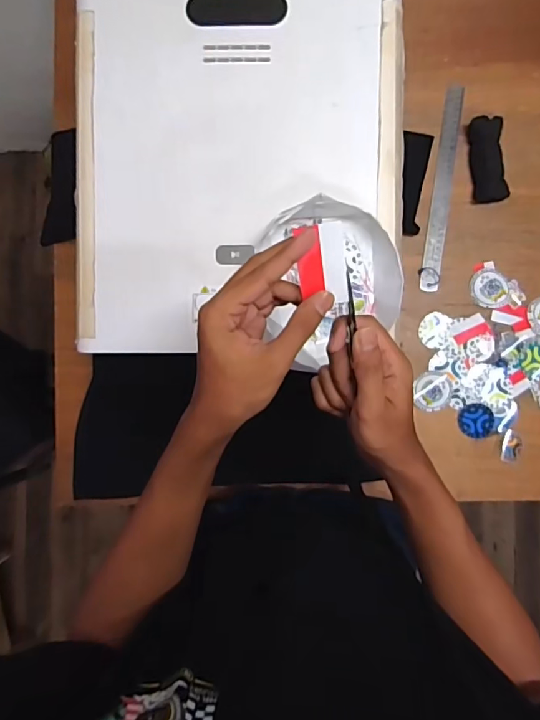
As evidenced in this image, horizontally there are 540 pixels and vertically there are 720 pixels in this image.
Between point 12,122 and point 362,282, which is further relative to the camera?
point 12,122

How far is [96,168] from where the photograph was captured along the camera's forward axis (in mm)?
599

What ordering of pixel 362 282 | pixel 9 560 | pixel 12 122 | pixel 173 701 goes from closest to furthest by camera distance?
pixel 173 701 → pixel 362 282 → pixel 9 560 → pixel 12 122

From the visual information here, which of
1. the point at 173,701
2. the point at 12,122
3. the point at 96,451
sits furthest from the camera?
the point at 12,122

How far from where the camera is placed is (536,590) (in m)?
1.527

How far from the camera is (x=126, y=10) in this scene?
0.589m

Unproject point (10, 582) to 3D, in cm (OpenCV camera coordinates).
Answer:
(-79.7, 68.4, 147.3)

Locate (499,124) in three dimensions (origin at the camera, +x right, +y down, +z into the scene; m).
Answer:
(0.349, -0.358, 0.732)

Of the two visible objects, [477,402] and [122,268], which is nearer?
[122,268]

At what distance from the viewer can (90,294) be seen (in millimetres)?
599

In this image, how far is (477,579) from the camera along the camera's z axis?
1.309ft

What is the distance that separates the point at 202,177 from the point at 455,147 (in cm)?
42.0

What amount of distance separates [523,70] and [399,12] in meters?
0.308

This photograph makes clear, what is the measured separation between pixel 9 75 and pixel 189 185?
1570mm

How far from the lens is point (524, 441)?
2.440 feet

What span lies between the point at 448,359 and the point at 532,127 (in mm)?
381

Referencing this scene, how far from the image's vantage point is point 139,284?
23.63 inches

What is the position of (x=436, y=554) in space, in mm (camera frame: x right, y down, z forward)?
(140, 164, 404)

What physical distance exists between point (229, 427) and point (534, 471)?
60.4 cm

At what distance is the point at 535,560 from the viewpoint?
1.524 metres

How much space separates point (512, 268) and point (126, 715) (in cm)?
75.0

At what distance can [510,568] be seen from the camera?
152.1 cm

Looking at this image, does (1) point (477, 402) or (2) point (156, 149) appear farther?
(1) point (477, 402)
